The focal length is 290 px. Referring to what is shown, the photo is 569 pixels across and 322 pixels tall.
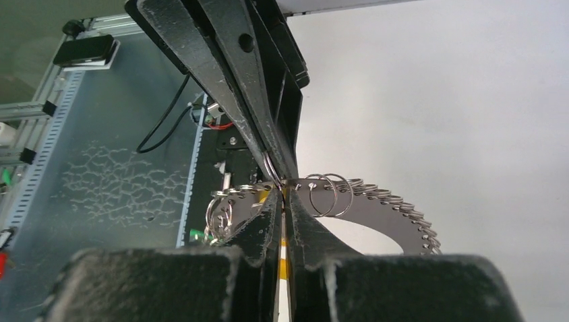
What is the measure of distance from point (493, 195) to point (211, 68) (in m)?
0.456

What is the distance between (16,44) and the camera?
32.05 inches

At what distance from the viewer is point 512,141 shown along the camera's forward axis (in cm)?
45.3

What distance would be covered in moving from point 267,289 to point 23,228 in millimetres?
716

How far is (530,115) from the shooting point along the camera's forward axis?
1.526 feet

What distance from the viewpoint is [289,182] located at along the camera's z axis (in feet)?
0.519

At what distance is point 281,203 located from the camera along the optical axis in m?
0.123

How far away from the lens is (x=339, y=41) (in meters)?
0.608

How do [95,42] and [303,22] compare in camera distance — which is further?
[95,42]

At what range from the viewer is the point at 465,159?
1.495 feet

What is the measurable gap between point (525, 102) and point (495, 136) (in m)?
0.085

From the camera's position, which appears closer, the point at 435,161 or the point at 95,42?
the point at 435,161

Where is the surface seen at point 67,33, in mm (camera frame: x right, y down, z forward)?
(-589, -346, 783)

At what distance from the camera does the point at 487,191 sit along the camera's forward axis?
0.430 meters

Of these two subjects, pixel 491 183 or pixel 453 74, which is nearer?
pixel 491 183

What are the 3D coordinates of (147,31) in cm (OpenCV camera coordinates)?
(-7.4, -7.1, 15.8)

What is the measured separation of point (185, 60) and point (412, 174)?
16.08 inches

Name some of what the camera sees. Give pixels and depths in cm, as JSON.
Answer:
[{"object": "silvery curved strip", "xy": [386, 216], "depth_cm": 16.4}]
